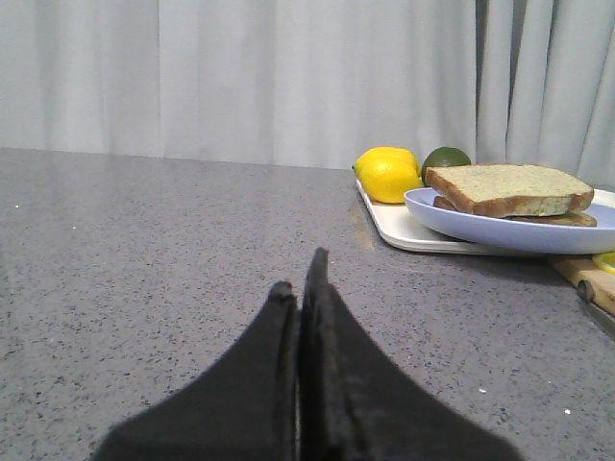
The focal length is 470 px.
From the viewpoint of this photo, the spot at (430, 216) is 17.2 inches away.
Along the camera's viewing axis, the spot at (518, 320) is 13.5 inches out.
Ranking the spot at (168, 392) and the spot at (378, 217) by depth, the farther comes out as the spot at (378, 217).
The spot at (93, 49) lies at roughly 28.4 inches from the camera.
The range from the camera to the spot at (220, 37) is 28.4 inches.
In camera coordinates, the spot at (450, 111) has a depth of 30.3 inches.
